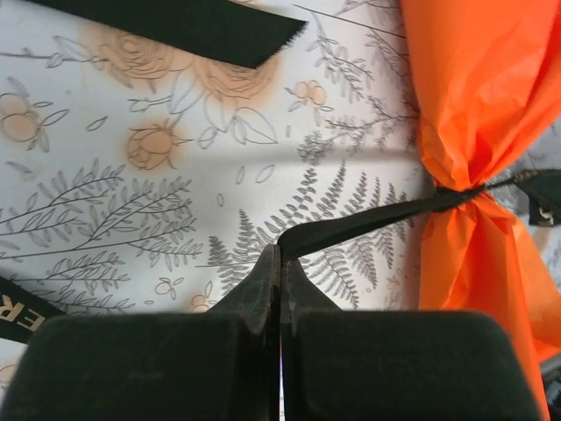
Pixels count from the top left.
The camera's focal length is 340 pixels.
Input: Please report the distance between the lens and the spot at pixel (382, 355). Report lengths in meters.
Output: approx. 0.031 meters
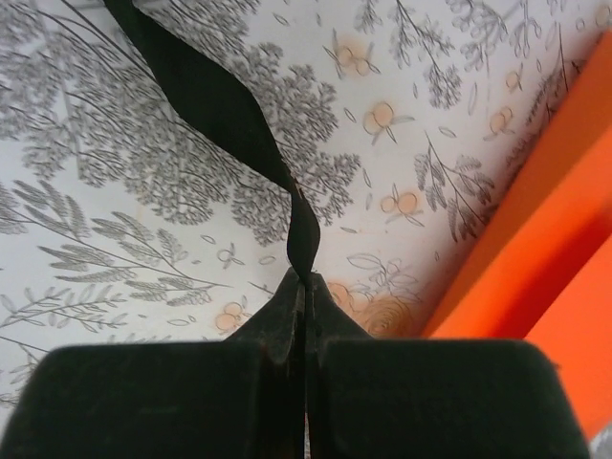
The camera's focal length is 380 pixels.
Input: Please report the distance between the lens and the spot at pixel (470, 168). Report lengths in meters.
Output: approx. 0.193 meters
